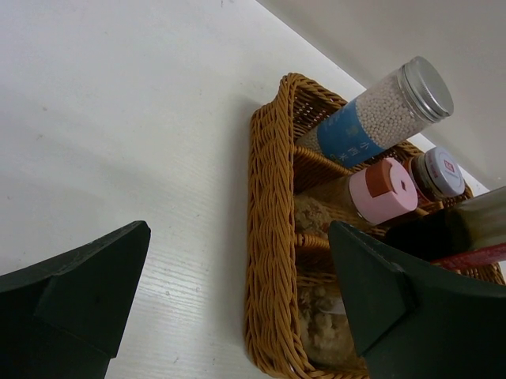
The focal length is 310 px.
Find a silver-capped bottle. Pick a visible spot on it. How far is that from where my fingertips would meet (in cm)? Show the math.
Where the fingertips would meet: at (237, 228), depth ≈ 14.9 cm
Silver-capped bottle: at (379, 110), depth ≈ 26.7 cm
Forward = object depth - fingertip depth = 26.7 - 14.9 = 11.8 cm
Right of the fingertips ≈ 12.0 cm
Down from the fingertips ≈ -8.9 cm
Distance = √(forward² + right² + down²) = √(11.8² + 12.0² + (-8.9)²) = 19.0 cm
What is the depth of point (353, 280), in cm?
11.5
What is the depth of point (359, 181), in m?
0.248
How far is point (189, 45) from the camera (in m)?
0.342
